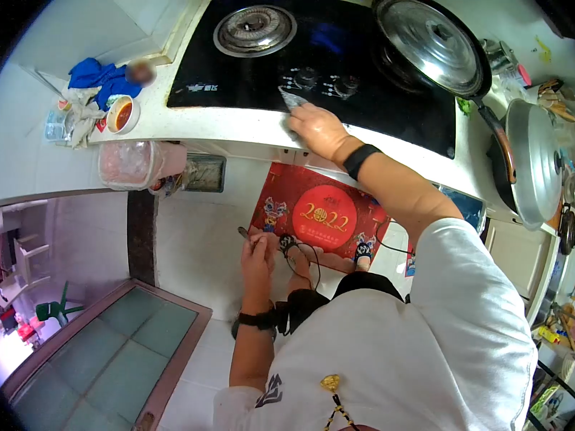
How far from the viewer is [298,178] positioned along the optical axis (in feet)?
3.999

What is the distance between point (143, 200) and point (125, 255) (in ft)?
1.422

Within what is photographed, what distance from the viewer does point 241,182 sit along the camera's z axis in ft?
3.876

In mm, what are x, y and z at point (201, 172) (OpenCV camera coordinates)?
(-495, -252, 1196)

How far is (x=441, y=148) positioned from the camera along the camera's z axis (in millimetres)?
459

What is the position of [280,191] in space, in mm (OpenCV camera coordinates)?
(-37, -137, 1240)

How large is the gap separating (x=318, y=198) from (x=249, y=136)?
0.828 m

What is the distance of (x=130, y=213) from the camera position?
1.262m

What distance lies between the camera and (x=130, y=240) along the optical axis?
4.224 feet

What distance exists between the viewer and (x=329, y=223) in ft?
4.161

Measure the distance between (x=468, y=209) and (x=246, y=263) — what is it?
0.763m

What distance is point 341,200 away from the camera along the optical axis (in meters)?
1.239

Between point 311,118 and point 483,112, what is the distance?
381 millimetres

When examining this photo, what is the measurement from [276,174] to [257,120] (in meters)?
0.776

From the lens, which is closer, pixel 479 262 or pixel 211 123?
pixel 479 262

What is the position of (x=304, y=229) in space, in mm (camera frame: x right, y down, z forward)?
(99, 77, 1254)

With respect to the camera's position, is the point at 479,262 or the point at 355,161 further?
the point at 355,161

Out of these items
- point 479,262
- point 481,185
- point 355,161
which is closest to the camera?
point 479,262

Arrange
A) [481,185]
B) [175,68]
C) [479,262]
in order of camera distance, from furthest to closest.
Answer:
1. [481,185]
2. [175,68]
3. [479,262]

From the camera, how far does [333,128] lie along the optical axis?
0.392m

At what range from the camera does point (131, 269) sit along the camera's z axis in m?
1.303

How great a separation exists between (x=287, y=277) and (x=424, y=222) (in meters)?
1.043
